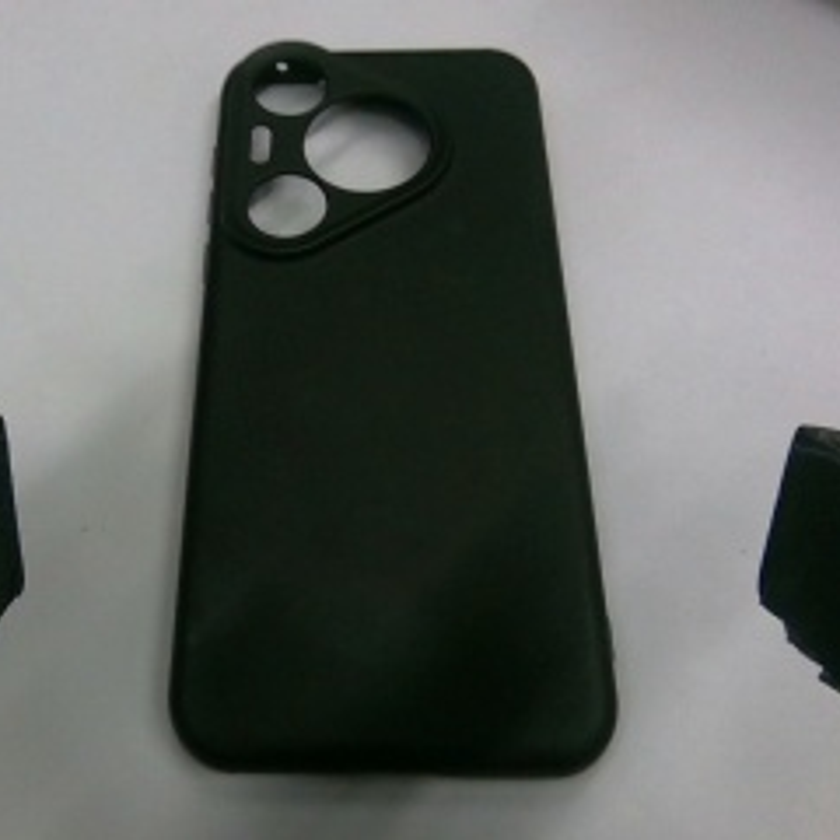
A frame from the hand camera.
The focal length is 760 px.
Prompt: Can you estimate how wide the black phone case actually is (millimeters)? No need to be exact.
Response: 75 mm

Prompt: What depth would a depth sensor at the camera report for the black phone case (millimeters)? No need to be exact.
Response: 131 mm

